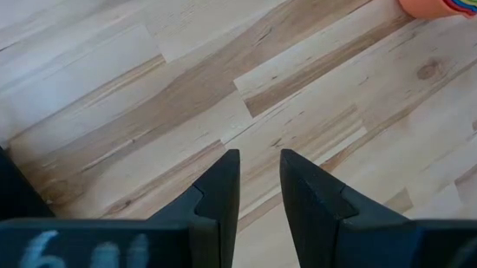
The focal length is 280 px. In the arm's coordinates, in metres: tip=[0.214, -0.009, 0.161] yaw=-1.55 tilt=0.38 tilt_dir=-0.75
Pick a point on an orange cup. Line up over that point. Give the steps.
Orange cup: at (421, 3)
Where the gripper would land: (201, 120)
Gap right in the picture ≈ 0.230 m
Gap up in the picture ≈ 0.120 m
Picture right, in the arm's axes = (cos(yaw), sin(yaw)) = (cos(-1.55), sin(-1.55)) = (0.021, -1.000)
Picture up, in the arm's axes = (-sin(yaw), cos(yaw)) = (1.000, 0.021)
Move = gap right × picture right + gap up × picture up = 0.230 × (0.021, -1.000) + 0.120 × (1.000, 0.021) = (0.125, -0.227) m
New position = tip + move = (0.214, -0.009) + (0.125, -0.227) = (0.339, -0.236) m
Distance to move = √(0.125² + (-0.227)²) = 0.259 m
Already lined up (within 0.02 m)? 0.259 ≥ 0.02, so no
